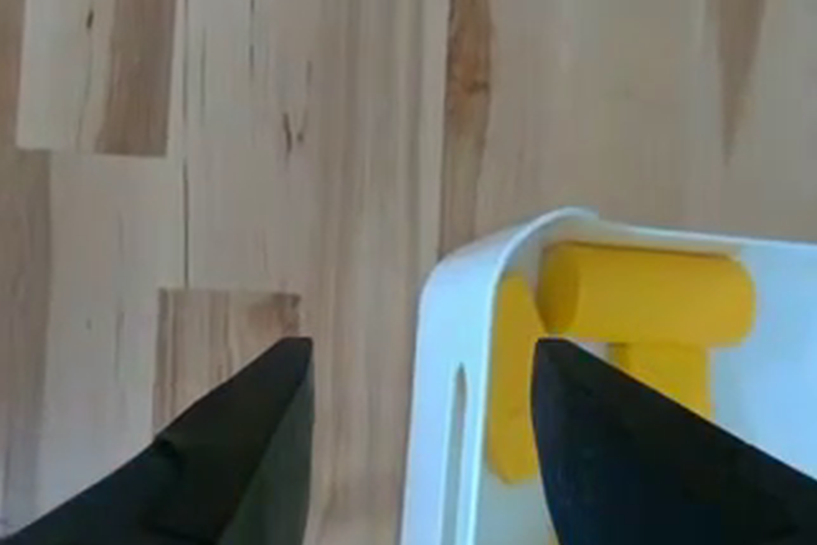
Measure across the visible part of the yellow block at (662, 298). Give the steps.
Physical size ≈ 6.8 cm
Endpoints: (542, 288), (754, 306)
Apparent size = √((754 − 542)² + (306 − 288)²) = 213 px
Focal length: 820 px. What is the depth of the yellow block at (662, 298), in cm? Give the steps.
Depth = focal length × physical size / apparent size = 820 × 6.8 / 213 = 26.2 cm
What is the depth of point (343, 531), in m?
0.264
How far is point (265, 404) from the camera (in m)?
0.083
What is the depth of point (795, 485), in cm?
6.8
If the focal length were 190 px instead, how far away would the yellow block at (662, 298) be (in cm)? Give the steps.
Depth = focal length × physical size / apparent size = 190 × 6.8 / 213 = 6.1 cm
